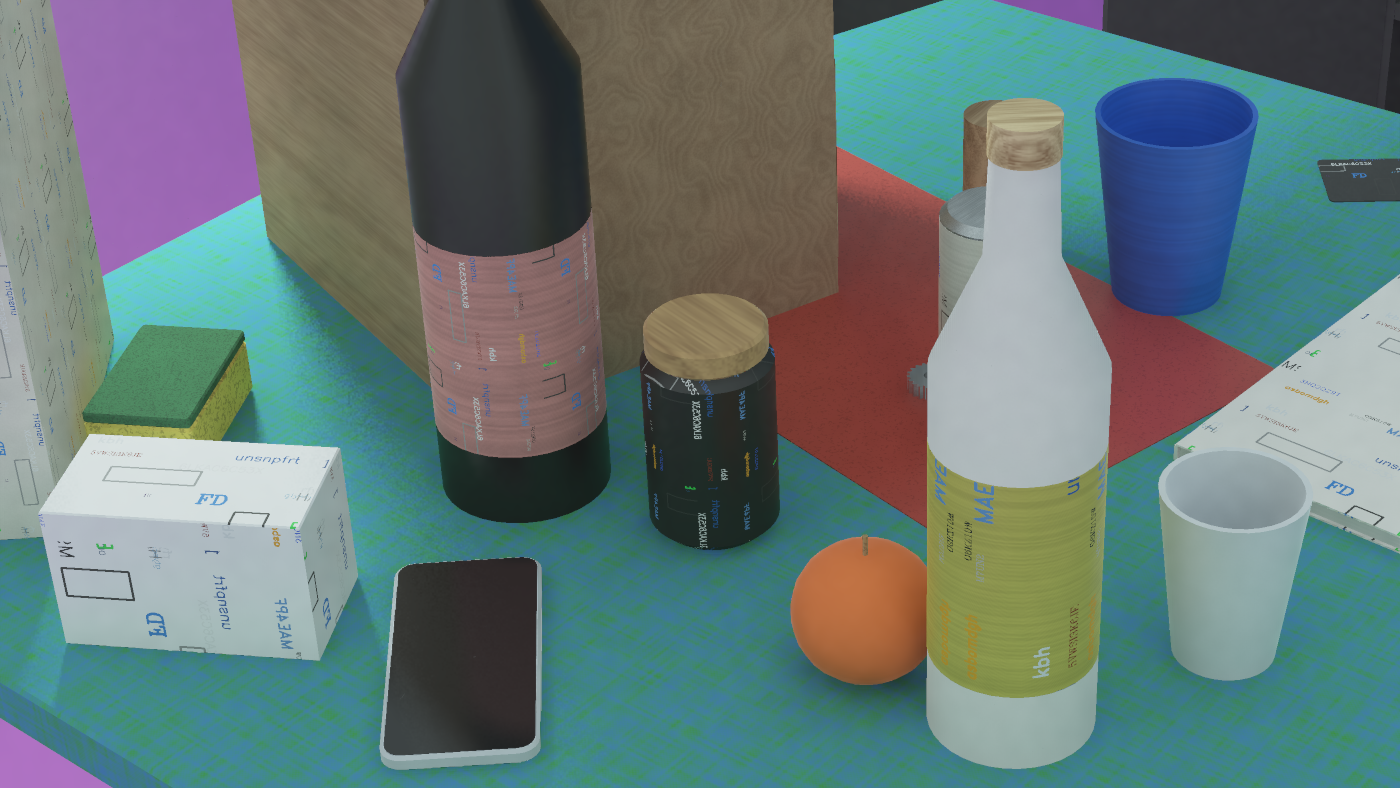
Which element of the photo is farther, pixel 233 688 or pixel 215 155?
pixel 215 155

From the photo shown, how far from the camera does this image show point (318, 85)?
1.445 meters

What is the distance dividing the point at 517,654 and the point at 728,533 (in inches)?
5.13

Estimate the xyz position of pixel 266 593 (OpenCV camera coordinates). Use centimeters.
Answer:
(-20.2, 9.3, 123.0)

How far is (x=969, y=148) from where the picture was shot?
1511mm

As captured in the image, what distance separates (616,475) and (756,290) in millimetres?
169

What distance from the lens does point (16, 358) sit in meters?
1.287

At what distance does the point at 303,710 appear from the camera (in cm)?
121.7

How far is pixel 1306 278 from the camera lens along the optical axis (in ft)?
4.948

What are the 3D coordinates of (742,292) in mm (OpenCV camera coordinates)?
(24, -57, 1476)

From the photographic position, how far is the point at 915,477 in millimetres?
1354

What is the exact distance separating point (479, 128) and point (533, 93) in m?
0.030

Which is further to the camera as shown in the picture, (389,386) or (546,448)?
(389,386)

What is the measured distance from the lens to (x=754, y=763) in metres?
1.171

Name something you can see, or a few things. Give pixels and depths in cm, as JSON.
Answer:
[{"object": "jar", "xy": [710, 421], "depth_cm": 126.1}, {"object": "cup", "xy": [1172, 189], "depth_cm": 142.4}]

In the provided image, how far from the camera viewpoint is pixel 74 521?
1.225m

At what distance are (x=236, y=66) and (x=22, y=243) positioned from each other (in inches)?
107.23

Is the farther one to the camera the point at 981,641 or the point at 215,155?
the point at 215,155
